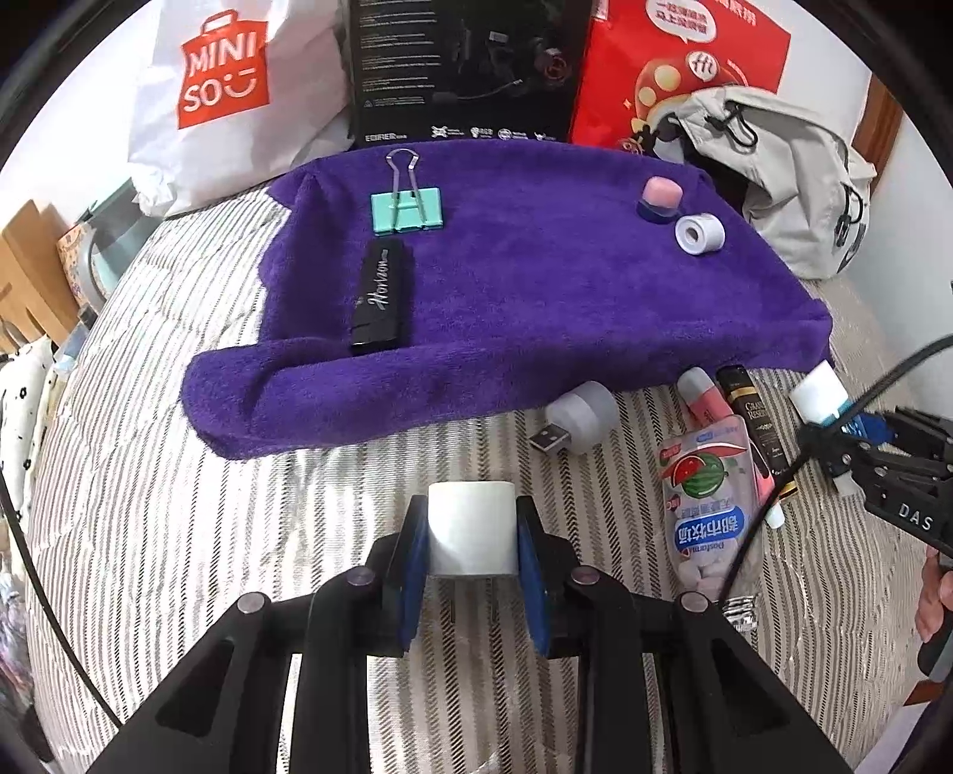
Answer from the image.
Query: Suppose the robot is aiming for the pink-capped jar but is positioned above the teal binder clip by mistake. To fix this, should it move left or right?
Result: right
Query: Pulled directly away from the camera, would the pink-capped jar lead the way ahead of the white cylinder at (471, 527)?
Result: yes
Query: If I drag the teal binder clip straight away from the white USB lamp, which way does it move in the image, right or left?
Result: left
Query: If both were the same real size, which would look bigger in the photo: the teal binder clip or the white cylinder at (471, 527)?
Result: the white cylinder
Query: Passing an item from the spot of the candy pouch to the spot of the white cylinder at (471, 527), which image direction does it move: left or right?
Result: left
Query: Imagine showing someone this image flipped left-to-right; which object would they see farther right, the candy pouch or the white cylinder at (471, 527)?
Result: the white cylinder
